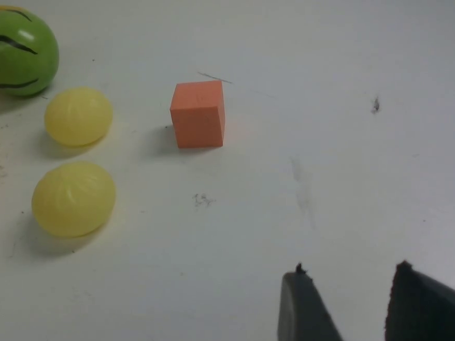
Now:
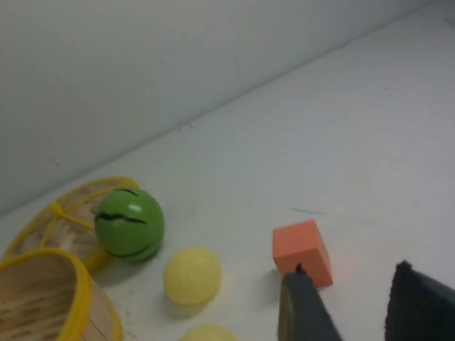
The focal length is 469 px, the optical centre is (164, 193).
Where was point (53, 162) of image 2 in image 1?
out of view
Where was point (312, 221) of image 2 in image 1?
[218, 82]
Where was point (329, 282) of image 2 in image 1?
[219, 143]
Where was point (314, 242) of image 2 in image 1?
[216, 101]
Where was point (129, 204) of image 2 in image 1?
[20, 30]
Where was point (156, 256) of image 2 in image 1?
[43, 95]
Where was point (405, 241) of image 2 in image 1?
[302, 119]
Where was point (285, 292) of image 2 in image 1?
on the gripper
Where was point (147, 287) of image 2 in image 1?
[26, 125]
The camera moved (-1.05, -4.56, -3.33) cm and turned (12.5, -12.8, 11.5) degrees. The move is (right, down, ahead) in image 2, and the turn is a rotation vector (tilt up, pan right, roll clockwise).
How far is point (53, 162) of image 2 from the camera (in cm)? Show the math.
Match in image 1: out of view, so can't triangulate
Depth by eye ≈ 81.1 cm
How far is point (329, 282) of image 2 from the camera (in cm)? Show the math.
Match in image 1: (219, 143)
Lens distortion: small
Corrected for the turn = (219, 143) rotated by (-12.5, 12.8, -11.5) degrees = (328, 224)
Disparity in y = 224 − 282 = -58 px
Pixels from centre = 224 − 193 = 31 px
Depth = (focal length × move down − pixels from centre × move ahead) / disparity = (469 × (-4.56) − 31 × (-3.33)) / (-58) = (-2138.64 − (-103.23)) / (-58) = -2035.41 / (-58) = 35.1 cm
